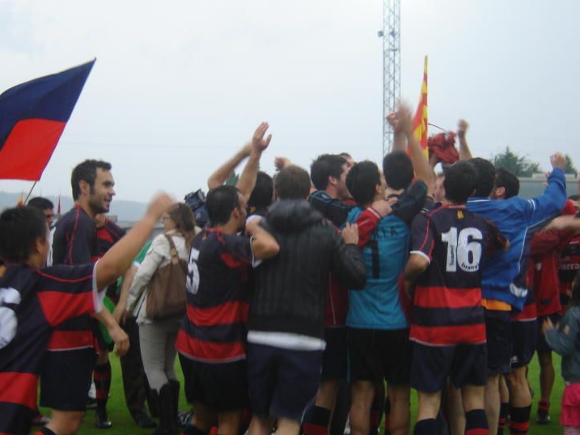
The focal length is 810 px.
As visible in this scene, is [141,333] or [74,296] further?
[141,333]

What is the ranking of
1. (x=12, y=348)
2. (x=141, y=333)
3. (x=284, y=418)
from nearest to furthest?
(x=12, y=348), (x=284, y=418), (x=141, y=333)

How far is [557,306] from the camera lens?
740cm

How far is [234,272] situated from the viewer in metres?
5.15

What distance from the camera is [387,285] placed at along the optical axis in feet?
18.2

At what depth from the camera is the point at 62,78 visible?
6.48 metres

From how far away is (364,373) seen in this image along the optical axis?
223 inches

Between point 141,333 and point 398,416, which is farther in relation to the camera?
point 141,333

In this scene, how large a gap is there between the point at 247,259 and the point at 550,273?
3.45m

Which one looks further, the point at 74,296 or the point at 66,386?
the point at 66,386

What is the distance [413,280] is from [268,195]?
146cm

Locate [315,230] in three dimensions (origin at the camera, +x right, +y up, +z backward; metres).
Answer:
(0.16, -0.08, -5.05)

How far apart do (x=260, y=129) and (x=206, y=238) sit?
102 cm

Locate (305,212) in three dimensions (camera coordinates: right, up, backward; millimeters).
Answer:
(96, 33, -5044)

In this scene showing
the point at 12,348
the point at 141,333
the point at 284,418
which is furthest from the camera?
the point at 141,333

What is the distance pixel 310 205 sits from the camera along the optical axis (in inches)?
202

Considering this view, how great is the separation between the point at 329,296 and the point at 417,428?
3.58 feet

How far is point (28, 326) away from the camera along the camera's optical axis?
3.79 meters

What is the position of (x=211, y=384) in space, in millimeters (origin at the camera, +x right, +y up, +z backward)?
(-504, -1073, -5177)

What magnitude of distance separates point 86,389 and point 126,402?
3.14 metres

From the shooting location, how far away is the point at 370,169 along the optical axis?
5688 millimetres

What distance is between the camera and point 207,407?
5.42 metres

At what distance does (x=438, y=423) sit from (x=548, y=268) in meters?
1.72
